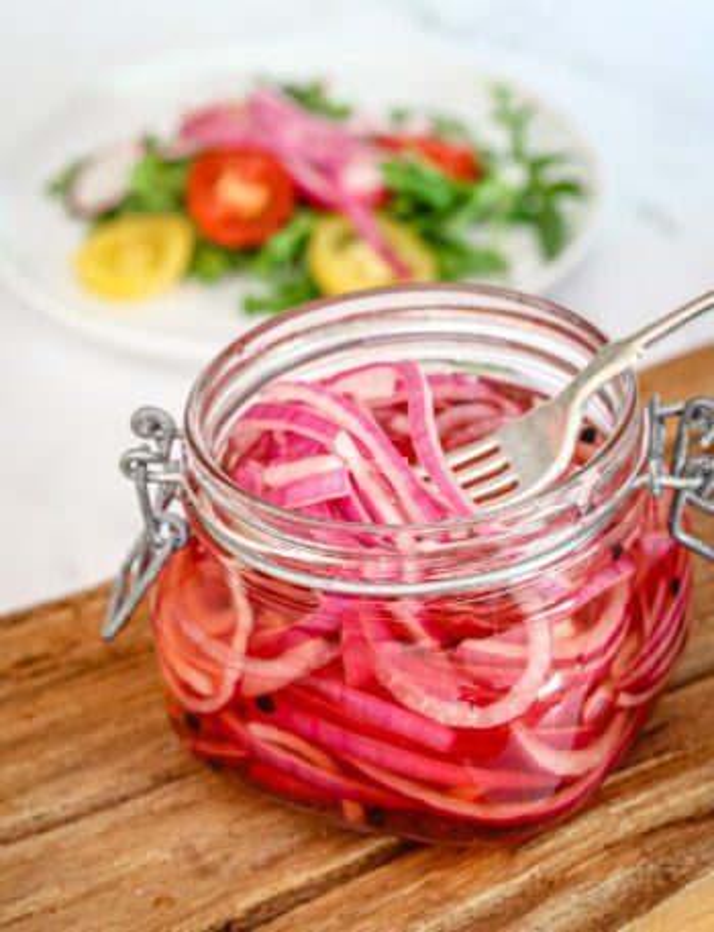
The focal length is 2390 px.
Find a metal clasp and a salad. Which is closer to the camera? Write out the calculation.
Metal clasp: at (154, 514), depth ≈ 47.8 cm
Salad: at (311, 198), depth ≈ 76.0 cm
Compare the depths: 47.8 < 76.0
Closer: metal clasp
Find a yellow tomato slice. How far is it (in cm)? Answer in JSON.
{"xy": [362, 260], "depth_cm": 72.0}
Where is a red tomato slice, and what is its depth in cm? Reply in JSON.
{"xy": [239, 196], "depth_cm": 74.3}
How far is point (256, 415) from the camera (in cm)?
48.3
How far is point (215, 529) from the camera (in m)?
0.467
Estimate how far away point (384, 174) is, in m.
0.743
